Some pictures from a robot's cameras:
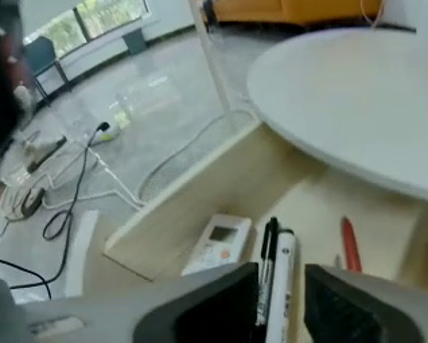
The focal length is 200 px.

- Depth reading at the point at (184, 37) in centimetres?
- It's about 244.7 cm away.
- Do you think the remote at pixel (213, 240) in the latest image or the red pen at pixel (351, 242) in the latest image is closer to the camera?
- Closer: the red pen
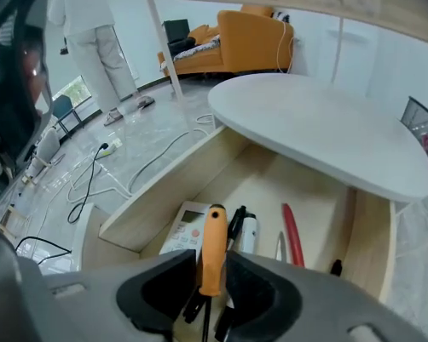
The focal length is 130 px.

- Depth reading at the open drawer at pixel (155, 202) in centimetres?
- Roughly 14.2 cm from the viewpoint.
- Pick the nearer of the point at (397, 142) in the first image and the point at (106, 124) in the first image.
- The point at (397, 142) in the first image is closer to the camera.
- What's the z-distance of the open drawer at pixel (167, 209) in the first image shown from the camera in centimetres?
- Around 19.7 cm.
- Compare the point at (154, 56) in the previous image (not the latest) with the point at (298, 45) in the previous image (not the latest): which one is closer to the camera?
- Closer: the point at (298, 45) in the previous image (not the latest)
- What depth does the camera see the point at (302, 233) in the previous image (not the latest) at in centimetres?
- That's 19.4 cm.
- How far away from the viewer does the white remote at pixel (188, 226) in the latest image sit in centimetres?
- Looks like 15.2 cm.
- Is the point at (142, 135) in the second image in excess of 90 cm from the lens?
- no
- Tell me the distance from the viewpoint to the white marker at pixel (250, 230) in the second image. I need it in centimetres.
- The camera is 13.2 cm from the white marker at pixel (250, 230) in the second image.
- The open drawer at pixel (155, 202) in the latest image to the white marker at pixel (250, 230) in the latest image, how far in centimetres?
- Just about 11.6 cm.
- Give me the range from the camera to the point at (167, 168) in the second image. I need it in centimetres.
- It's roughly 14.6 cm from the lens.
